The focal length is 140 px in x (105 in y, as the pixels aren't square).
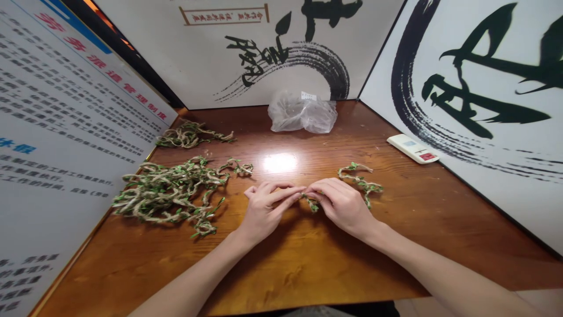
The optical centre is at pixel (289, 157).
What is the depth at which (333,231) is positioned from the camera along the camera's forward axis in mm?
252

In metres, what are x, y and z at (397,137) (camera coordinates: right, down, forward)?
(0.305, -0.076, 0.389)

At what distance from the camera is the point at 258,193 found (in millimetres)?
234

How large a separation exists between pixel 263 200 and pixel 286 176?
12.6cm

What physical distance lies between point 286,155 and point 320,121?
0.579 ft

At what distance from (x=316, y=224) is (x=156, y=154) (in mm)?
490

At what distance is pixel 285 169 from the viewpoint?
343 mm

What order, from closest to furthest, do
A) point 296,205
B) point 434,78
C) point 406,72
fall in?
point 296,205 → point 434,78 → point 406,72

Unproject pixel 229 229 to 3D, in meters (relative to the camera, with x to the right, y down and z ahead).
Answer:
(-0.114, 0.178, 0.261)

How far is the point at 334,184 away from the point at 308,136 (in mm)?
249

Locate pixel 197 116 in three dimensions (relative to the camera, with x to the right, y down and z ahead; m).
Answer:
(-0.346, -0.206, 0.523)

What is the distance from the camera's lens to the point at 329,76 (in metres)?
0.483

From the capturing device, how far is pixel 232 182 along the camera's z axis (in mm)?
325

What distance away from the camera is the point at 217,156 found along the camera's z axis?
0.379 meters

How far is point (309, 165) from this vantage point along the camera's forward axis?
1.146 feet

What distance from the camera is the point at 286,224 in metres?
0.263

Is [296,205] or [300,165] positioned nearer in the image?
[296,205]

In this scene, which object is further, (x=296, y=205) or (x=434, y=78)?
(x=434, y=78)

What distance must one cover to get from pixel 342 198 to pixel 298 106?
0.354 meters

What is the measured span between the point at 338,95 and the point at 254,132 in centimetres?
40.1

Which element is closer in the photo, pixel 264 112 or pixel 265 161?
pixel 265 161

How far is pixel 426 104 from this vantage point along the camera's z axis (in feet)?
1.132

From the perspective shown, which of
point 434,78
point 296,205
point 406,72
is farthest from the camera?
point 406,72
